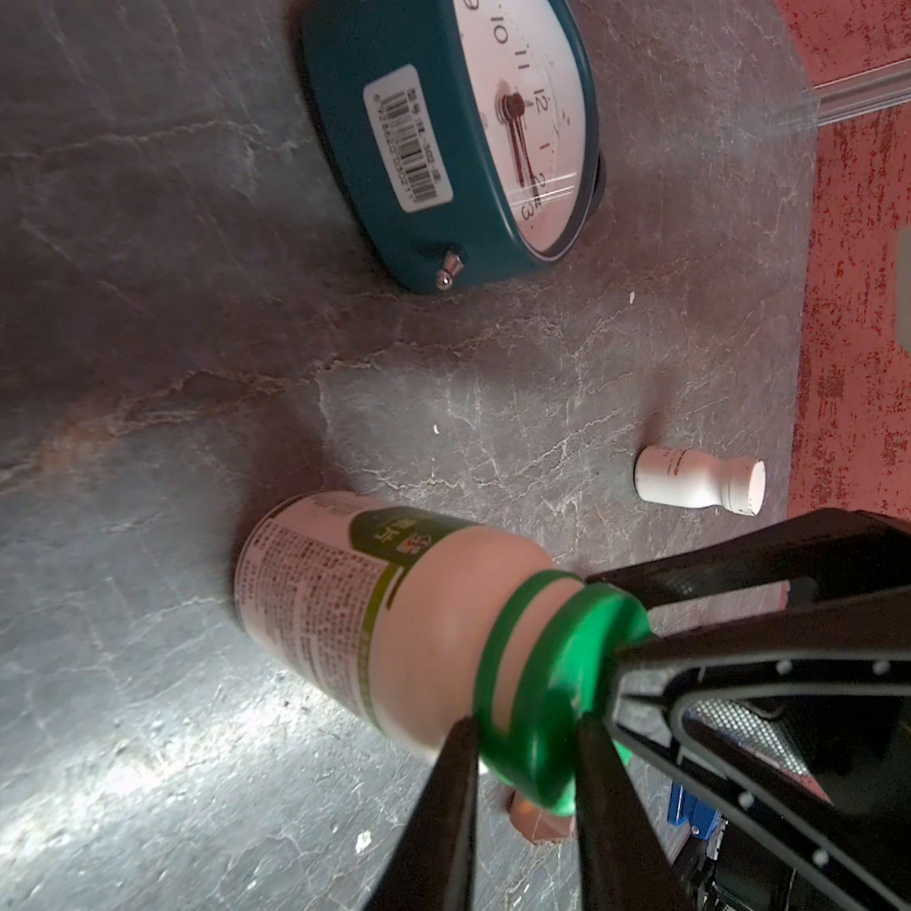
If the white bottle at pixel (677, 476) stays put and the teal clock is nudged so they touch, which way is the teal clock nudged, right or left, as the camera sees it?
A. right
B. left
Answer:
A
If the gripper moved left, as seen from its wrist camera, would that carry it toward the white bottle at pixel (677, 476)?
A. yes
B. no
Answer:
B
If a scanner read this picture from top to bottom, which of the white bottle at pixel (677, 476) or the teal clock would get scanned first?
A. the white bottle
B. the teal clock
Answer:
B
